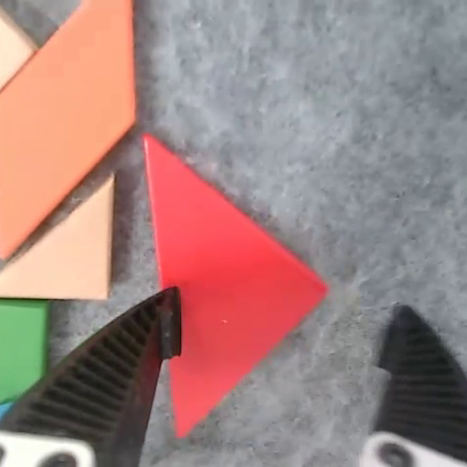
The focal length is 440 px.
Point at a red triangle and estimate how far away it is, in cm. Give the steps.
Position in the image: (224, 282)
Opposite edges: (160, 286), (310, 269)
Span in pixels = sqrt((310 - 160)^2 + (286 - 269)^2) = 151 px
Physical span: about 4.3 cm
Depth = focal length * physical span / span in pixels = 440 * 4.3 / 151 = 12.5 cm
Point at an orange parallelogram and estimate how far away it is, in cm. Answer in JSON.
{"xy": [59, 117], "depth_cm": 10.3}
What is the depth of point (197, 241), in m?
0.12
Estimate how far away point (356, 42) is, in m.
0.12
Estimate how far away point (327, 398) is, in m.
0.15
